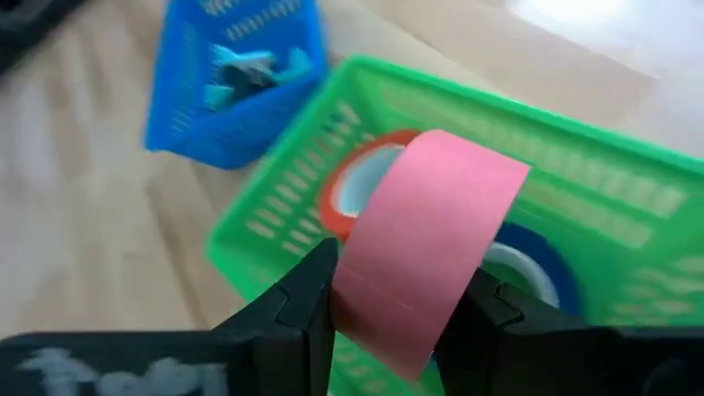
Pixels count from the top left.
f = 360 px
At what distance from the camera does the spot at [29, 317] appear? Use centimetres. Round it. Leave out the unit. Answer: 27
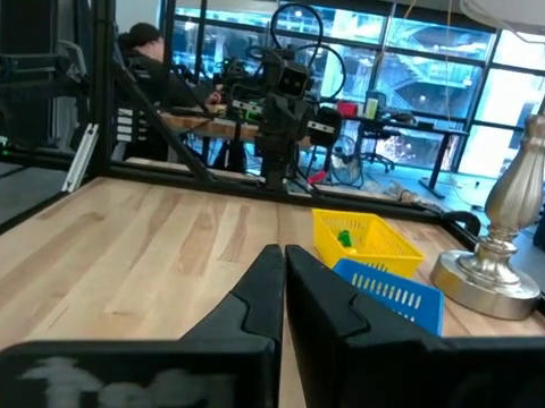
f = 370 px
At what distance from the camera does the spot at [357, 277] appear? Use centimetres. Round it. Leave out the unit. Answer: 43
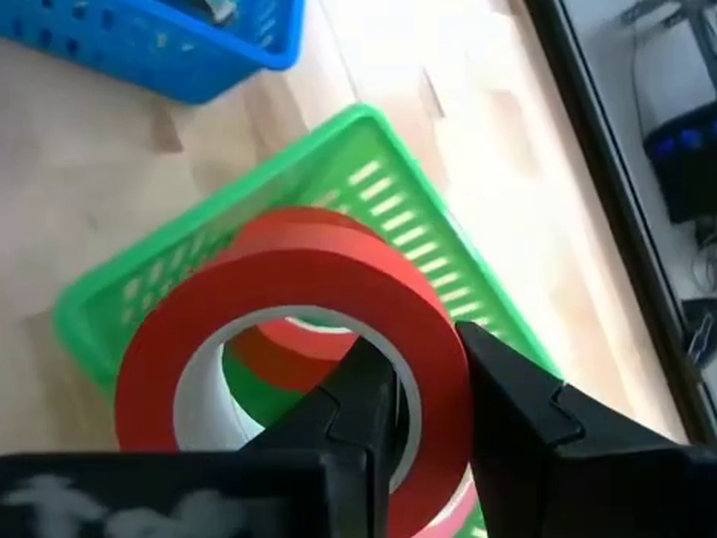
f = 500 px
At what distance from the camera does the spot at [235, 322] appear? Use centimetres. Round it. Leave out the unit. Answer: 8
